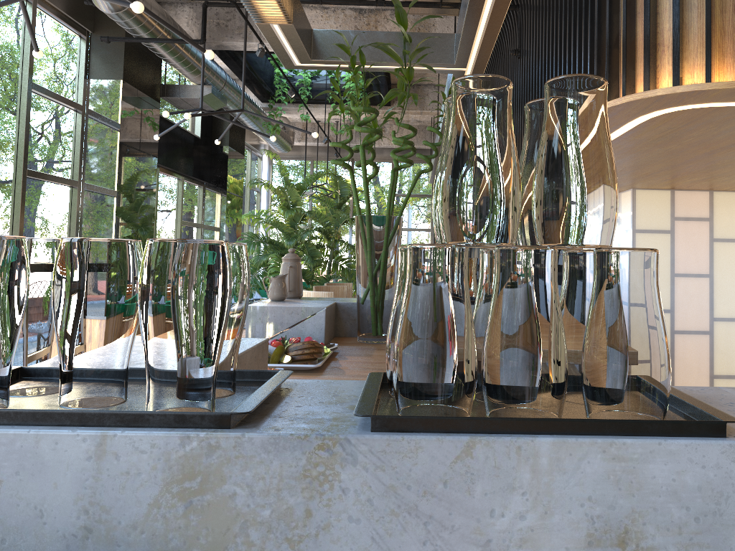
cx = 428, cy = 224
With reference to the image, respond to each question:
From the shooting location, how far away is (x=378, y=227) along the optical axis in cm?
256

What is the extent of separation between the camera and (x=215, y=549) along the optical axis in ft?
2.22

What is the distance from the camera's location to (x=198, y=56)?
7278mm

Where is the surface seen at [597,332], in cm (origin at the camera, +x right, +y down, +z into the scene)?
(20, 13, 76)

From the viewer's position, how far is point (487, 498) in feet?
2.25

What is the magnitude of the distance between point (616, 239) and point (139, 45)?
5698 millimetres

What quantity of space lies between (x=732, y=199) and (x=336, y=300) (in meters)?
3.82

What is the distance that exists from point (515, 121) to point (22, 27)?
460 centimetres

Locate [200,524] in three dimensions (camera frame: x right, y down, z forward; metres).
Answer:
(-0.24, 0.32, 0.68)

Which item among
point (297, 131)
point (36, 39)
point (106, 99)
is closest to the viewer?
point (36, 39)

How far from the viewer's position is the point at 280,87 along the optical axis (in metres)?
10.6

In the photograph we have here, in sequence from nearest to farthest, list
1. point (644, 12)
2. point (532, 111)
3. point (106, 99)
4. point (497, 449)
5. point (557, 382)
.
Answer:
point (497, 449) → point (557, 382) → point (532, 111) → point (644, 12) → point (106, 99)

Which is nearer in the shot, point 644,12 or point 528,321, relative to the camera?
point 528,321

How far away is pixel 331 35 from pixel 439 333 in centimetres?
250

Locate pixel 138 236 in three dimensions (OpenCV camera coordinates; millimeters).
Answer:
(-3369, 138, 7401)

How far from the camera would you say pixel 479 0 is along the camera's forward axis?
2247 millimetres

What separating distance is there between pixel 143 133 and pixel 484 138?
7.58 meters

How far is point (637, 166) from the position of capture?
408cm

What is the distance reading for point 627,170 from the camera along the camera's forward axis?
4.28 metres

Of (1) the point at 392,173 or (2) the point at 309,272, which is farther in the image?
(2) the point at 309,272

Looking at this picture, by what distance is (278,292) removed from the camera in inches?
109

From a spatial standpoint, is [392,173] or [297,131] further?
[297,131]

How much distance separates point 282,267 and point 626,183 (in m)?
3.02
